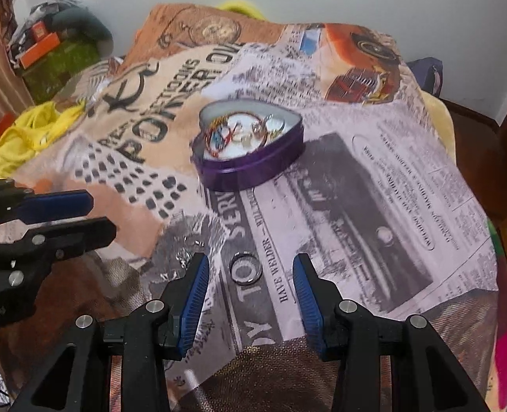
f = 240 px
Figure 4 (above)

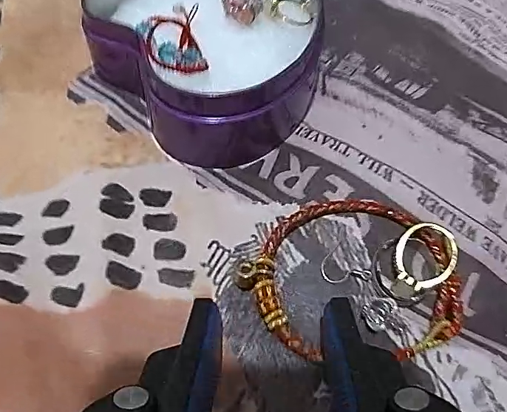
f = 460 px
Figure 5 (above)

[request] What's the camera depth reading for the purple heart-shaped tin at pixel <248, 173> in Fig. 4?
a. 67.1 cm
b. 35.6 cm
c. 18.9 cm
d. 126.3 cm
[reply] c.
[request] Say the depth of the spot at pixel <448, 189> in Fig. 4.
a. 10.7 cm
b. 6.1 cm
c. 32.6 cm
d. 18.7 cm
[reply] d.
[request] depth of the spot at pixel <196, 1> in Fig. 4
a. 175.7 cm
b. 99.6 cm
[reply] b.
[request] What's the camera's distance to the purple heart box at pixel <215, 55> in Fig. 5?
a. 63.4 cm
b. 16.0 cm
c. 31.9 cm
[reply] b.
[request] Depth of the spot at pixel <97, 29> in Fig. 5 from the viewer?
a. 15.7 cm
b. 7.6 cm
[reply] a.
